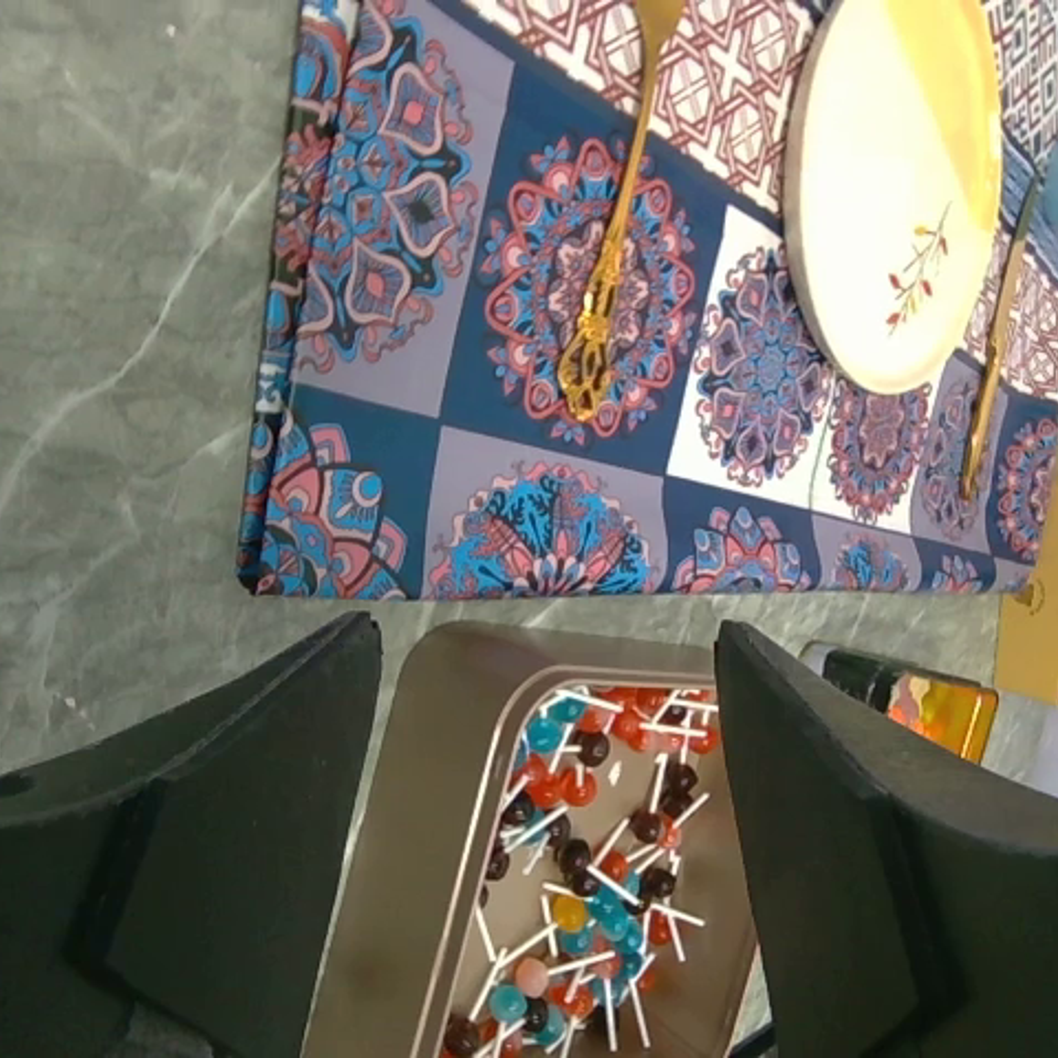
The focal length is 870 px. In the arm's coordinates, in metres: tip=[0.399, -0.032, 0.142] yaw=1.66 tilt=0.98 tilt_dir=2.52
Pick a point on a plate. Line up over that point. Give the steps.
Plate: pixel (895, 122)
Going straight down, the gripper lands at: (244, 528)
Gap right in the image ≈ 0.329 m
Gap up in the image ≈ 0.163 m
Image right, in the arm's axes = (cos(yaw), sin(yaw)) = (cos(1.66), sin(1.66)) = (-0.089, 0.996)
Image up, in the arm's axes = (-sin(yaw), cos(yaw)) = (-0.996, -0.089)
Move = gap right × image right + gap up × image up = 0.329 × (-0.089, 0.996) + 0.163 × (-0.996, -0.089) = (-0.192, 0.313) m
Goal = tip + move = (0.399, -0.032) + (-0.192, 0.313) = (0.207, 0.281) m
Length of the move = √((-0.192)² + 0.313²) = 0.367 m
Lined up before the move (within 0.02 m)? 0.367 ≥ 0.02, so no
